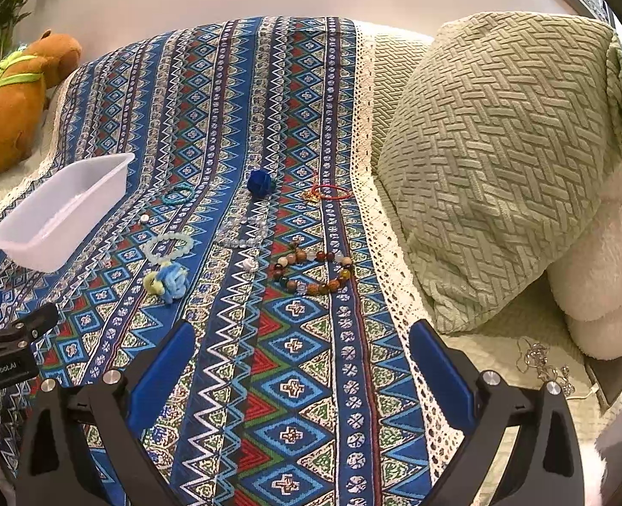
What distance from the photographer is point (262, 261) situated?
270 millimetres

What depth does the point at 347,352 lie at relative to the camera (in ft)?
0.615

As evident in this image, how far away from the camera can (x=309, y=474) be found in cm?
11.3

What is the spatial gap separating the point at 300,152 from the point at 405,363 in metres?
0.375

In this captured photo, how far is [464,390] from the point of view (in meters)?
0.063

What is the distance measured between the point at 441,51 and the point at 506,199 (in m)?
0.227

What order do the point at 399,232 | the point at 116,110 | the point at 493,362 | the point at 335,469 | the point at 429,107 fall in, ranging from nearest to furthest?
the point at 335,469 → the point at 493,362 → the point at 429,107 → the point at 399,232 → the point at 116,110

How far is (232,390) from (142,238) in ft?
0.790

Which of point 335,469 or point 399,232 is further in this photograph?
point 399,232

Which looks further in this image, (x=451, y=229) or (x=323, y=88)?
(x=323, y=88)

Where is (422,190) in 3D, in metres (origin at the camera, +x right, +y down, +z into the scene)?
(0.119, -0.065, 0.255)

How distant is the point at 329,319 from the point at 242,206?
217 mm

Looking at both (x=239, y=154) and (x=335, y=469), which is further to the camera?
(x=239, y=154)

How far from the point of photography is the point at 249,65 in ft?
1.245

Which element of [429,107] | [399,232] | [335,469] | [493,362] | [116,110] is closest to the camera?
[335,469]

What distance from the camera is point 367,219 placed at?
13.45 inches

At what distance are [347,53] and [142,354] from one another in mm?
523

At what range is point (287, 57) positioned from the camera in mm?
377

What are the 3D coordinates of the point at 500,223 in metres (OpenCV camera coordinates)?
(0.146, -0.022, 0.162)

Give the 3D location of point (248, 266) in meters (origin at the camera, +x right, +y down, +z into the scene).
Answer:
(-0.062, 0.013, 0.256)

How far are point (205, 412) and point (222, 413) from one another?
0.012 m

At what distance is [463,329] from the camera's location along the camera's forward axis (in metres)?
0.198

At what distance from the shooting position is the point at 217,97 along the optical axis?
1.297 ft
